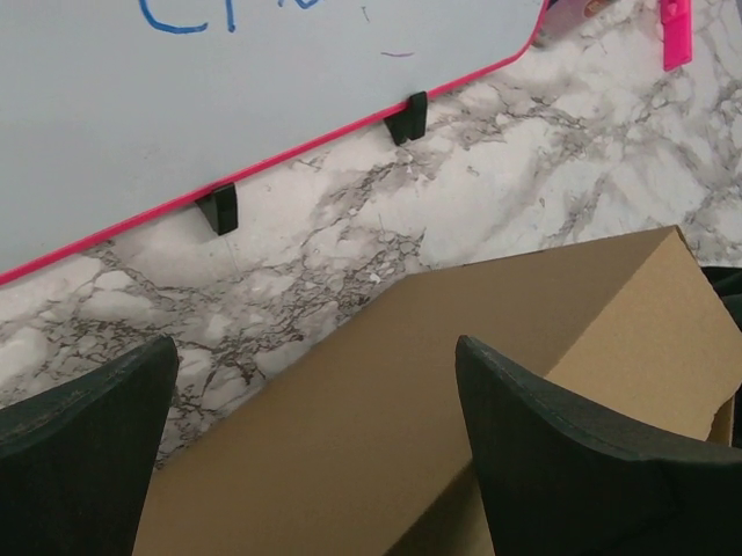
[request] Sliding the whiteboard seen at (49, 118) straight sideways out of the frame, which way is the longer trip, right or left?
[reply] Right.
[request] Counting pixel columns from the left edge, does the whiteboard seen at (49, 118) come after the middle column?
[reply] No.
